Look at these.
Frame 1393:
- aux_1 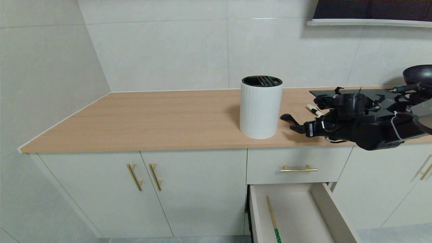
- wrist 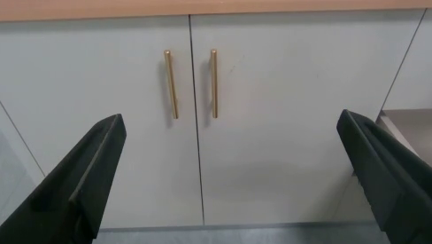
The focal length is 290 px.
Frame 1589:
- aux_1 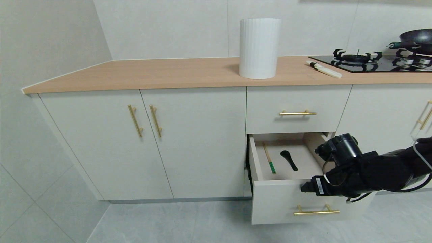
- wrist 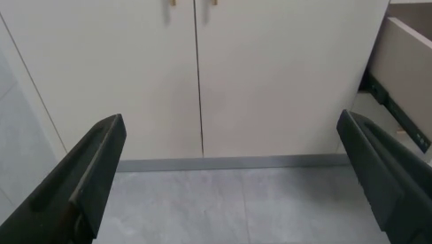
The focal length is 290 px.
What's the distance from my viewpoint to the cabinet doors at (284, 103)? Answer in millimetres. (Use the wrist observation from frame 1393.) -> about 626 millimeters
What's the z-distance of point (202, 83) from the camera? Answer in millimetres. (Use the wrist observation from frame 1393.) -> about 584 millimeters
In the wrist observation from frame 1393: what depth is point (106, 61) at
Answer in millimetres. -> about 539 millimeters
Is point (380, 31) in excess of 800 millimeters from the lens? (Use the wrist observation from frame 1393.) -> nope
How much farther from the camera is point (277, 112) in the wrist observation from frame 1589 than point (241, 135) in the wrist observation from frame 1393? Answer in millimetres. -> 122 millimeters
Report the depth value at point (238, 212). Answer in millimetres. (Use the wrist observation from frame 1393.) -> about 891 millimeters
